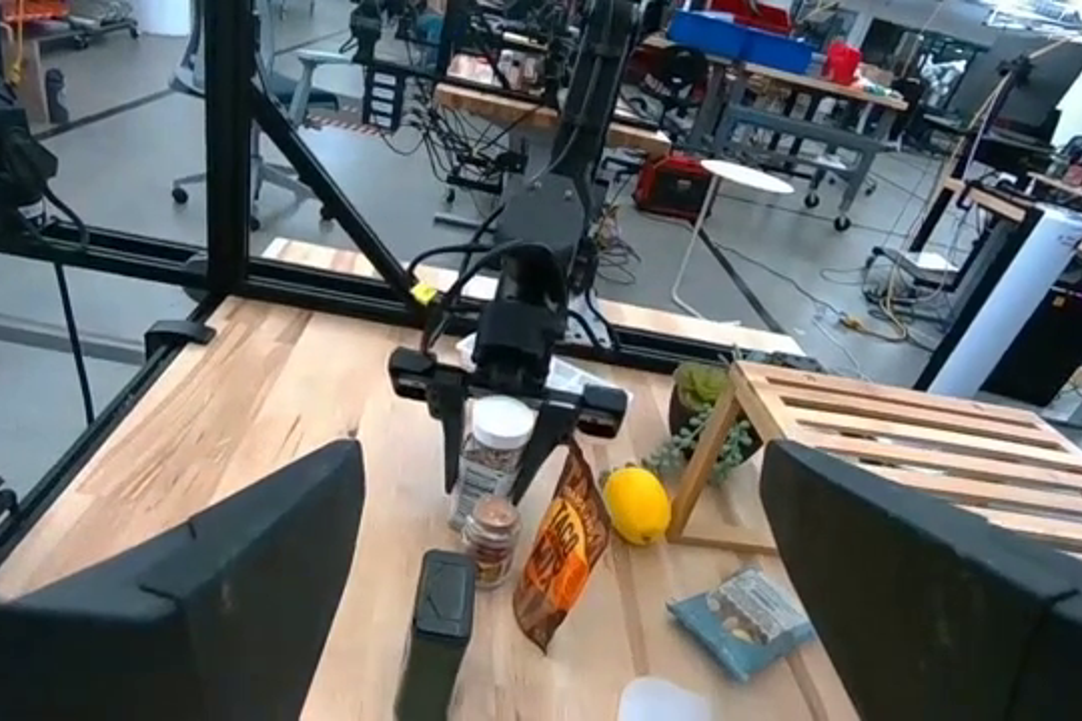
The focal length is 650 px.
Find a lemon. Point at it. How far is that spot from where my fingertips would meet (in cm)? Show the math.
Where the fingertips would meet: at (566, 466), depth ≈ 10.9 cm
Lemon: at (638, 501), depth ≈ 50.9 cm
Forward = object depth - fingertip depth = 50.9 - 10.9 = 40.0 cm
Right of the fingertips ≈ 9.5 cm
Down from the fingertips ≈ 9.5 cm
Total distance = √(forward² + right² + down²) = √(40.0² + 9.5² + 9.5²) = 42.2 cm
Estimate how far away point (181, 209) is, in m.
2.685
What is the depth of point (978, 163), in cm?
345.3
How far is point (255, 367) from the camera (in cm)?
62.2
